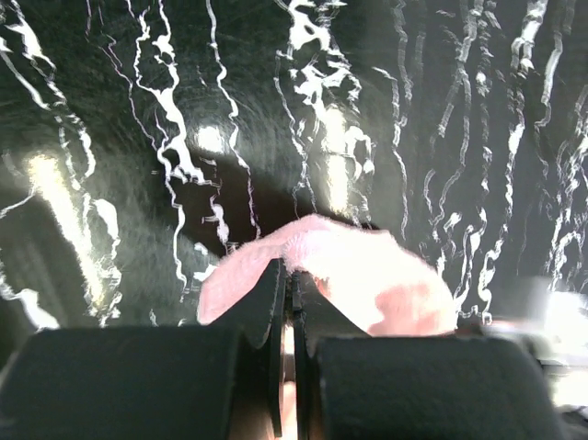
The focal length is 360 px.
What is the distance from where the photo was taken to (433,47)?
0.281 meters

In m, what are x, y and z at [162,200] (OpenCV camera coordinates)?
(-0.086, -0.013, 0.235)

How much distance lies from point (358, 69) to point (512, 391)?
263mm

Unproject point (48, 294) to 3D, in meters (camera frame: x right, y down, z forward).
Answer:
(-0.156, 0.047, 0.225)

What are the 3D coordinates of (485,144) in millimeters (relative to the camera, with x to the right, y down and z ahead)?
(182, -72, 339)

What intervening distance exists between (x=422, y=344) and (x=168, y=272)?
24.3cm

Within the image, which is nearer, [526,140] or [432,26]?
[432,26]

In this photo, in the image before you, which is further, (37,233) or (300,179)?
(300,179)

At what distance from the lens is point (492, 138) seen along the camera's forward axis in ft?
1.115

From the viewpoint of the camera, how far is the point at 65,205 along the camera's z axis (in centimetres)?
21.3

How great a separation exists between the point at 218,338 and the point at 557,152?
468 mm

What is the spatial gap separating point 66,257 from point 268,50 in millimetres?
183

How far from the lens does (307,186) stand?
27.6cm

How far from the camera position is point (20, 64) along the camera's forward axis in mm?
184

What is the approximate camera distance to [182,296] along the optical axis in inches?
10.37

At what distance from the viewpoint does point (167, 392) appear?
3.1 cm

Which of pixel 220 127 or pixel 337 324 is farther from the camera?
pixel 220 127

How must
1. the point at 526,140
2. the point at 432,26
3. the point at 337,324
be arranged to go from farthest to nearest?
the point at 526,140, the point at 432,26, the point at 337,324

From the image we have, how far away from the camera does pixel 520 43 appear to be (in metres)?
0.315

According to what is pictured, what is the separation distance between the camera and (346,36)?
0.816 ft

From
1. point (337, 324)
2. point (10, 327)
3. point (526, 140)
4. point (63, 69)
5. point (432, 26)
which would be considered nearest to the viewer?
point (337, 324)

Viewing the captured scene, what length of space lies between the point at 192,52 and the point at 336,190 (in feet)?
0.466

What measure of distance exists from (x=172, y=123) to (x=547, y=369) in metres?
0.240
